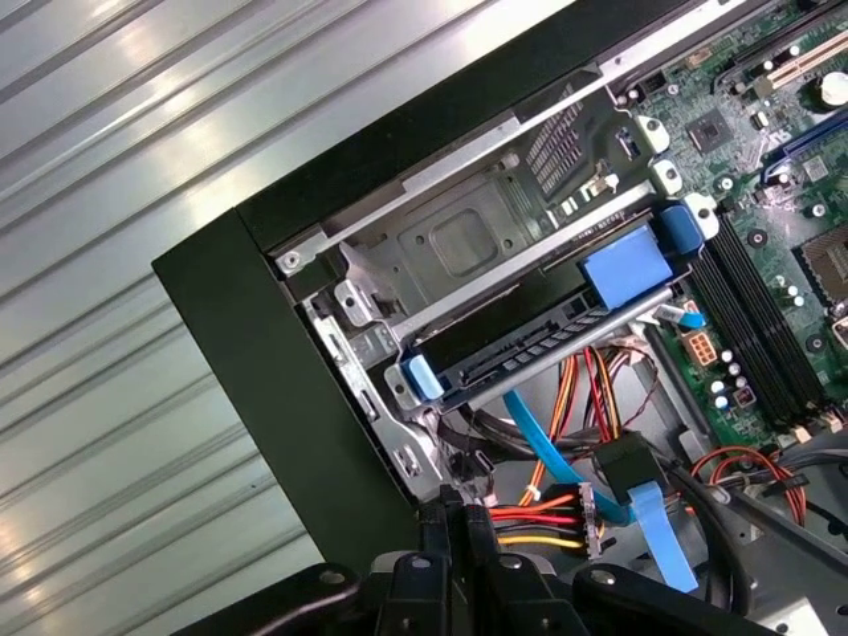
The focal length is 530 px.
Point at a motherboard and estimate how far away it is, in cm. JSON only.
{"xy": [749, 105], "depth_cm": 32.3}
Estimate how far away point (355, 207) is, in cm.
17.9
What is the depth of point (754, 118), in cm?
32.2
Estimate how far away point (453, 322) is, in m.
0.196
